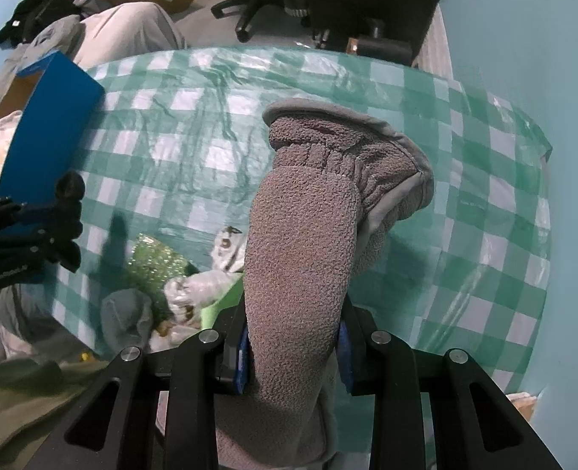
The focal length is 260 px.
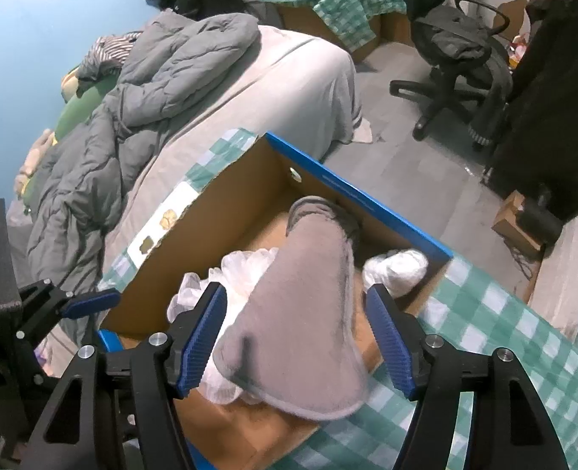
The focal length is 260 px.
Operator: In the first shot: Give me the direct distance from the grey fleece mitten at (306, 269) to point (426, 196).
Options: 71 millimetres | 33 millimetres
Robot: 71 millimetres
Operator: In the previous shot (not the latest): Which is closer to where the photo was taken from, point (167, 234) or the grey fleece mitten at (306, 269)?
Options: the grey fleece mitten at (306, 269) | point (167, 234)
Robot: the grey fleece mitten at (306, 269)
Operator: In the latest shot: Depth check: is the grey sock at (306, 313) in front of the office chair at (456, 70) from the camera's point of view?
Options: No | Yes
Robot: Yes
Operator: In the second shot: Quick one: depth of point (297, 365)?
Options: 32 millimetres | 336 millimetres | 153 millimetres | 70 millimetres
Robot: 153 millimetres
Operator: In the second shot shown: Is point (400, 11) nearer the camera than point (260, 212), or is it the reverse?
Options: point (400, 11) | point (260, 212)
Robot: point (260, 212)
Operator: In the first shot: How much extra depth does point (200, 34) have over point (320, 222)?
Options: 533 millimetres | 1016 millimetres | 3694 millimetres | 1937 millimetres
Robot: 1016 millimetres
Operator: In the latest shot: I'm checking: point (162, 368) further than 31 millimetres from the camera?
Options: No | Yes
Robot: Yes
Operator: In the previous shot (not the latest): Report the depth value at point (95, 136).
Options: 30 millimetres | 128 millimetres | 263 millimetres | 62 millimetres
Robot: 263 millimetres
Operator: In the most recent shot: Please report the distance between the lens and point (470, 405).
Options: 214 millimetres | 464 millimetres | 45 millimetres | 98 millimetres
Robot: 214 millimetres
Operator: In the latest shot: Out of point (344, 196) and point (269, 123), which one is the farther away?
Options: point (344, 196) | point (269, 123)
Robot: point (269, 123)
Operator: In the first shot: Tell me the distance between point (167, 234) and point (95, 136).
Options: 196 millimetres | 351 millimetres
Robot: 196 millimetres
